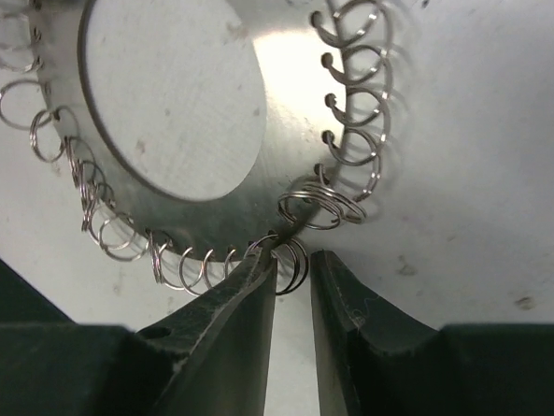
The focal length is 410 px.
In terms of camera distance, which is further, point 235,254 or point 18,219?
point 18,219

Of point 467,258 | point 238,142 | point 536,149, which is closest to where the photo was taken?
point 536,149

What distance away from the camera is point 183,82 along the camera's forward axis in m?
0.15

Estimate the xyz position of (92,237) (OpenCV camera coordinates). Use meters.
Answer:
(-0.096, 0.016, 0.216)

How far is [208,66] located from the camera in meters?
0.14

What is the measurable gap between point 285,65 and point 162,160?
0.07 m

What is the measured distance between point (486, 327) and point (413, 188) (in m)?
0.10

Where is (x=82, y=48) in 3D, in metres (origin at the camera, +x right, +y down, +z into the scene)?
(-0.077, -0.064, 0.164)

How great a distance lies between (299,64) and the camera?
0.408ft

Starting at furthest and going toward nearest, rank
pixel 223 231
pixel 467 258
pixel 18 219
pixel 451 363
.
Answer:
1. pixel 18 219
2. pixel 223 231
3. pixel 467 258
4. pixel 451 363

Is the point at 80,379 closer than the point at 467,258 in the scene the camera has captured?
Yes

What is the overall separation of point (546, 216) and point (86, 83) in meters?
0.17

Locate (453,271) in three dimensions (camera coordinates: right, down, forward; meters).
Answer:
(0.057, 0.021, 0.128)

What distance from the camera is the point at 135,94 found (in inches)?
6.34

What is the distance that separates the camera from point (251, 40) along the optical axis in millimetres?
129

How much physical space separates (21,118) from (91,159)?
0.154 feet

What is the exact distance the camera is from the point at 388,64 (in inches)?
4.42

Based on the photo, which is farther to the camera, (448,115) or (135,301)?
(135,301)

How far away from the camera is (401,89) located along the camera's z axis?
113mm

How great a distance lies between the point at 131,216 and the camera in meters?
0.19

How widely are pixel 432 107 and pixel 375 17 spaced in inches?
1.16

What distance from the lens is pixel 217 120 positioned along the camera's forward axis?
0.15m

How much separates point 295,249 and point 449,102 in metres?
0.07
